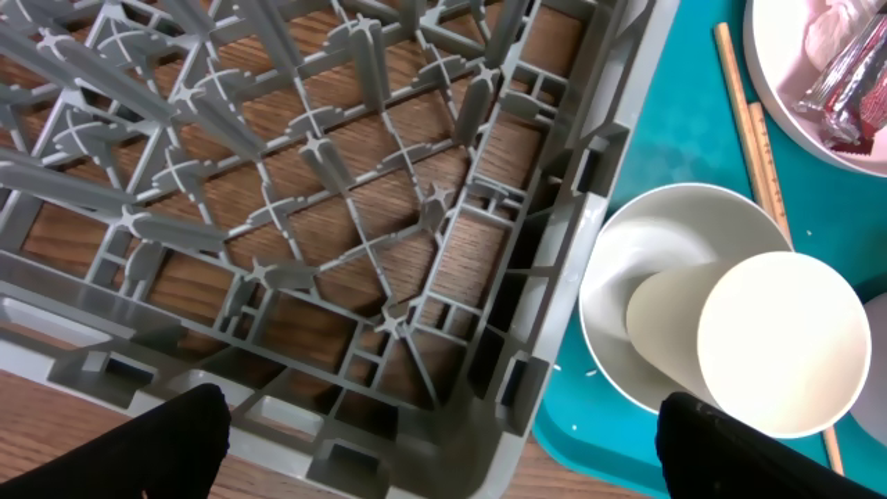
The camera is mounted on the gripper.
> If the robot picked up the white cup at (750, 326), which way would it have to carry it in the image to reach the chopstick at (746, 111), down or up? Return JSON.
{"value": "up"}
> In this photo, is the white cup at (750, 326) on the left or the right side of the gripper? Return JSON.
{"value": "right"}
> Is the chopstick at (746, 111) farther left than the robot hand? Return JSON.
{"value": false}
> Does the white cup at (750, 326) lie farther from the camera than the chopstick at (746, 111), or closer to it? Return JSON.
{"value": "closer"}
